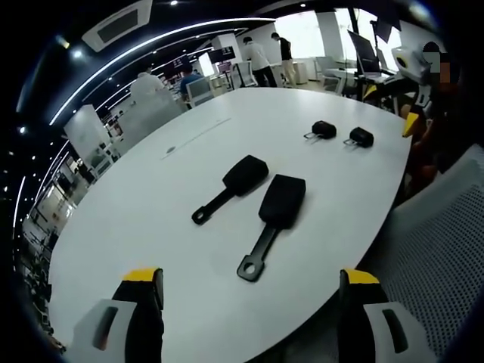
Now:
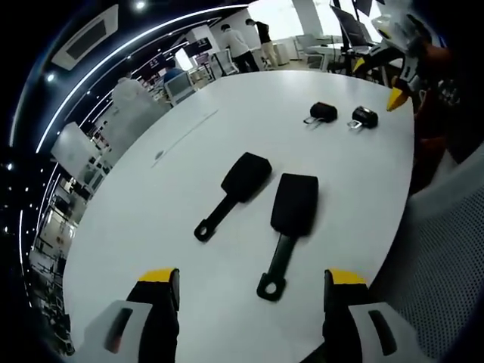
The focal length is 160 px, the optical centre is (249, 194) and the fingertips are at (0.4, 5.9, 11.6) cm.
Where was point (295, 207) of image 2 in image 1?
[282, 201]
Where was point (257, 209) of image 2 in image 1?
[250, 203]
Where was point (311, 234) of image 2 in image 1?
[294, 227]
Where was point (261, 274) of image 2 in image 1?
[243, 256]
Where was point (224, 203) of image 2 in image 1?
[222, 194]
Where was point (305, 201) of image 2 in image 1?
[292, 199]
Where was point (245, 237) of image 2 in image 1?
[235, 224]
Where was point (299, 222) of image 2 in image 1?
[283, 216]
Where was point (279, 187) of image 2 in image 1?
[271, 184]
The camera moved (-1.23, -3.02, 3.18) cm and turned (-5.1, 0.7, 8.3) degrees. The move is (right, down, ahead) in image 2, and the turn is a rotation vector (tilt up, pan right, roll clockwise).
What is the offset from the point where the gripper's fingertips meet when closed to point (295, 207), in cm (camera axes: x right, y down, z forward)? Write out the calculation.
In image 1: (282, 201)
Lens distortion: small
Corrected for the turn = (282, 201) rotated by (5.1, -0.7, -8.3) degrees = (280, 182)
Disparity in y = 182 - 207 = -25 px
Pixels from centre = 182 - 194 = -12 px
Depth = (focal length · move down - pixels from centre · move ahead) / disparity = (160 · (-3.02) - (-12) · 3.18) / (-25) = (-483.2 - (-38.16)) / (-25) = -445.04 / (-25) = 17.8 cm
Right of the camera ≈ 5.3 cm
Down from the camera ≈ 1.5 cm
From the fingertips = (right, down, depth) - fingertips = (5.3, 1.5, 17.8) - (0.4, 5.9, 11.6) = (4.9, -4.4, 6.2) cm
Between the fingers? no
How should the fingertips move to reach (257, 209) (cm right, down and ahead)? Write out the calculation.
In image 1: (250, 203)
Lens distortion: small
Corrected for the turn = (250, 203) rotated by (5.1, -0.7, -8.3) degrees = (248, 189)
Disparity in y = 189 - 209 = -20 px
Pixels from centre = 189 - 194 = -5 px
Depth = (focal length · move down - pixels from centre · move ahead) / disparity = (160 · (-3.02) - (-5) · 3.18) / (-20) = (-483.2 - (-15.9)) / (-20) = -467.3 / (-20) = 23.4 cm
Right of the camera = (x - centre x) · depth / focal length = (257 - 249) · 23.4 / 160 = 1.2 cm
Down from the camera = (y - centre y) · depth / focal length = (209 - 194) · 23.4 / 160 = 2.2 cm
From the fingertips = (right, down, depth) - fingertips = (1.2, 2.2, 23.4) - (0.4, 5.9, 11.6) = (0.8, -3.7, 11.8) cm
Between the fingers? no
